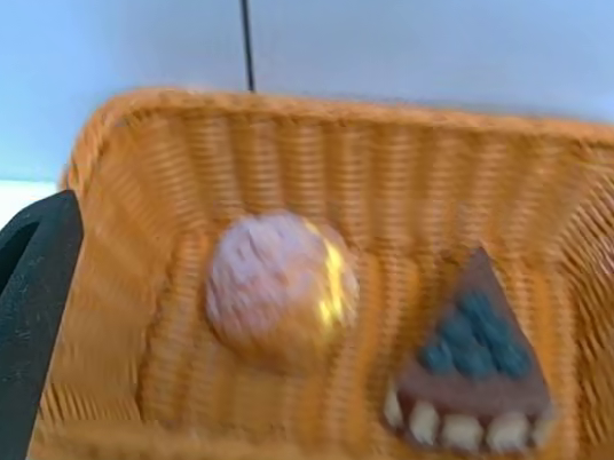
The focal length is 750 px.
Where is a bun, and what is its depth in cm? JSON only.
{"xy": [277, 288], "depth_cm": 34.0}
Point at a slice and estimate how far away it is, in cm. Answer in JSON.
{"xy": [473, 367], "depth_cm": 32.2}
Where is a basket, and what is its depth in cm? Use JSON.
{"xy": [356, 166], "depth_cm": 39.8}
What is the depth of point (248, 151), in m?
0.401
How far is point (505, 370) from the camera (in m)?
0.322
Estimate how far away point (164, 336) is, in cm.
39.3
